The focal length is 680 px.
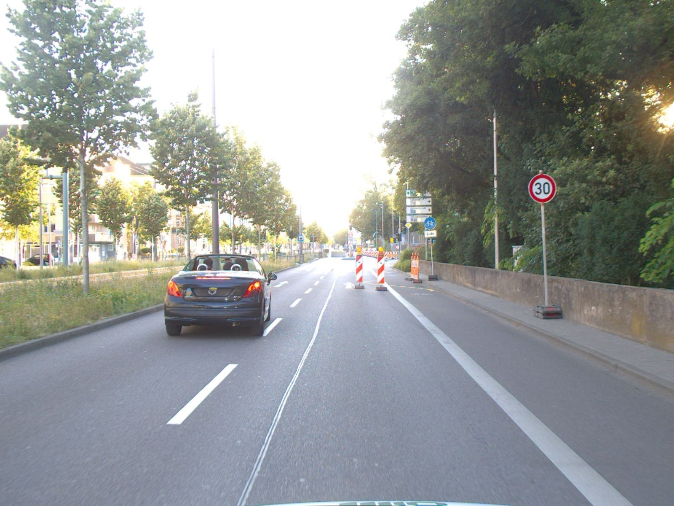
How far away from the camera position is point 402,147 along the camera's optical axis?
96.3 feet

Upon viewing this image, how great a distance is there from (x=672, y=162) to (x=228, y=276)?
24.1ft

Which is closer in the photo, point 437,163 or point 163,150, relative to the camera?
point 163,150

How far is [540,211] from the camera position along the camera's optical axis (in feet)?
54.9

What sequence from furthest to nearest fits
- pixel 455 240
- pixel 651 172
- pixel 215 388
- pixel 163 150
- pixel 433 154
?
pixel 455 240
pixel 433 154
pixel 163 150
pixel 651 172
pixel 215 388

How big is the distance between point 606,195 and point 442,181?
12271 mm

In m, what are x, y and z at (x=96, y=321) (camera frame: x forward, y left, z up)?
(12.85, 4.48, -1.23)

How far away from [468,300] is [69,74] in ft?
39.7

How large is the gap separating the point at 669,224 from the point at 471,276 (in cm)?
1348

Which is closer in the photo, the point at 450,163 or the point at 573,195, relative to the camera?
the point at 573,195

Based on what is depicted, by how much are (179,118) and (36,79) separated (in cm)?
1016

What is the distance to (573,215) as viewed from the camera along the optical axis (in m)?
16.2

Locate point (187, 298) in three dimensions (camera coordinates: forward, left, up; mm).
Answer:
(11041, 2411, -705)

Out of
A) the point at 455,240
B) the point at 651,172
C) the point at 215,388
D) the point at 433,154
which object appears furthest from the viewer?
the point at 455,240

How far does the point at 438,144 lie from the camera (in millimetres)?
27303

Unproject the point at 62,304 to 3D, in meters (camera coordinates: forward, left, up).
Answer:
(14.37, 5.71, -1.02)

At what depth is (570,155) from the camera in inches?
683

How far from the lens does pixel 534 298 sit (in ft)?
54.1

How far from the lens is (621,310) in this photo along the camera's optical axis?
36.6 feet

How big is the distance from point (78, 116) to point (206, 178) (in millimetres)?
10299

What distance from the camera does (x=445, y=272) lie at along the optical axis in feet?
105

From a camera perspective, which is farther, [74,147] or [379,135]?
[379,135]

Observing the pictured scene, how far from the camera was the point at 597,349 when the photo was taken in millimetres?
9834
